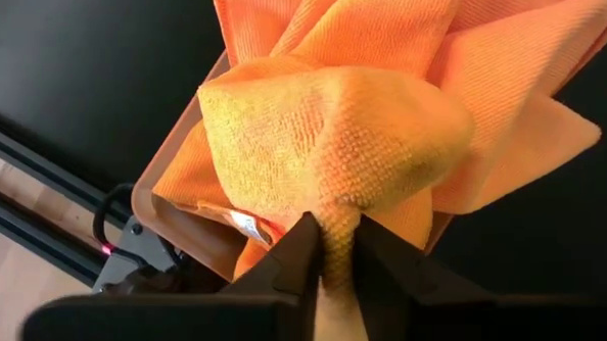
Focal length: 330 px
Input: depth from camera for the spot at (205, 275)
Measure in centimeters. Return JSON.
Output: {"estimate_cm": 23.4}
Input: depth from camera for the spot at (365, 208)
Measure in centimeters. Return JSON.
Output: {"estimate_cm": 9.9}
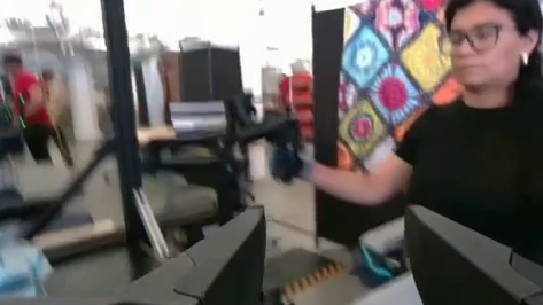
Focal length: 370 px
Input: depth from camera for the spot at (318, 220)
Measure in centimeters. Return JSON.
Output: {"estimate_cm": 295.6}
Input: depth from camera for the spot at (403, 71)
Measure in centimeters. Return JSON.
Output: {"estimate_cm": 226.6}
